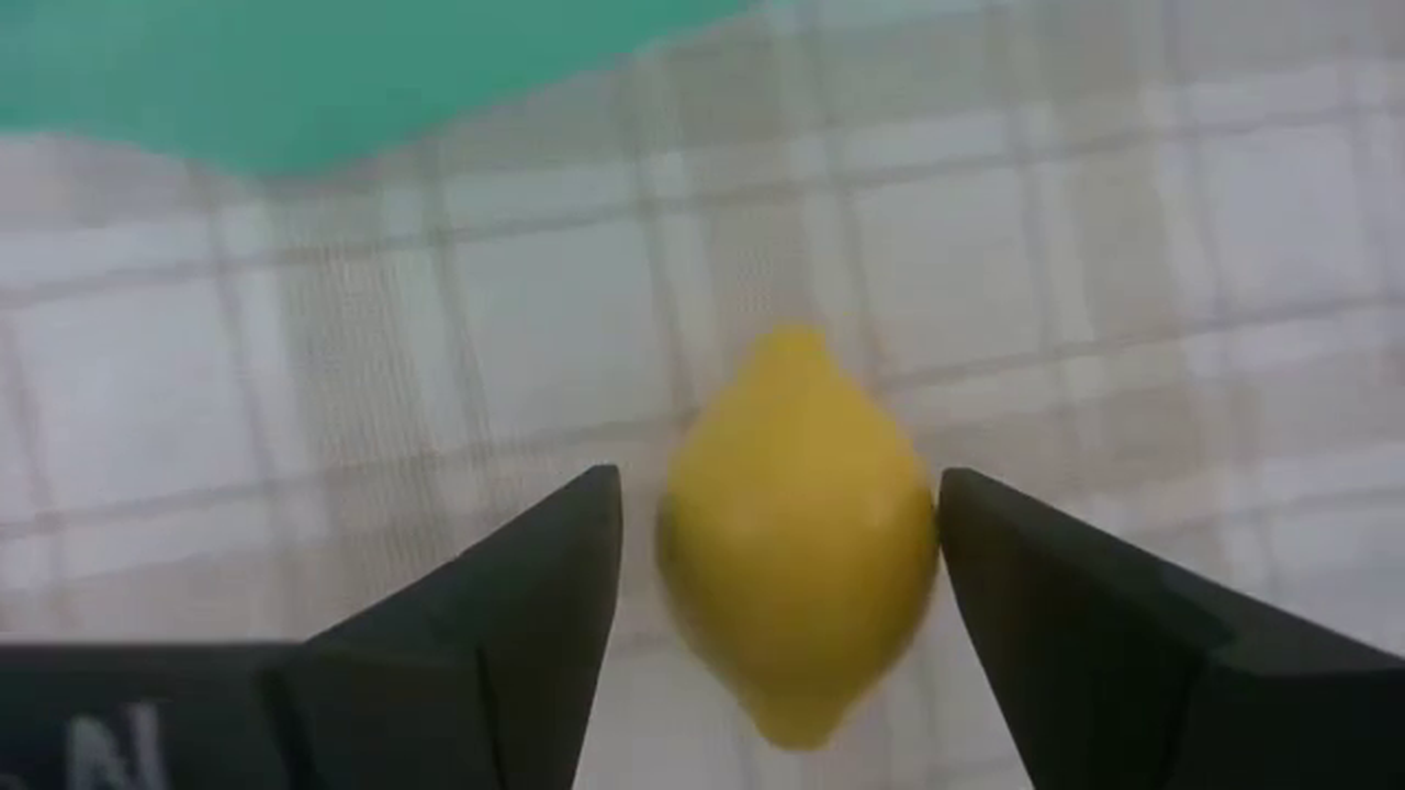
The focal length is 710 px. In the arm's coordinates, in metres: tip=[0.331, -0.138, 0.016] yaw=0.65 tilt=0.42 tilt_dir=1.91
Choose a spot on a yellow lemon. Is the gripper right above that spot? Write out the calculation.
Yellow lemon: at (797, 525)
Spot straight below the gripper: (769, 507)
Error right in the image ≈ -0.002 m
Error up in the image ≈ 0.001 m
Image right, in the arm's axes = (cos(yaw), sin(yaw)) = (cos(0.65), sin(0.65)) = (0.796, 0.605)
Image up, in the arm's axes = (-sin(yaw), cos(yaw)) = (-0.605, 0.796)
Move = error right · image right + error up · image up = -0.002 · (0.796, 0.605) + 0.001 · (-0.605, 0.796) = (-0.002, 0.000) m
Target = tip + move = (0.331, -0.138) + (-0.002, 0.000) = (0.329, -0.138) m
Distance to move = √((-0.002)² + 0.000²) = 0.002 m
Lined up (within 0.02 m)? 0.002 < 0.02, so yes
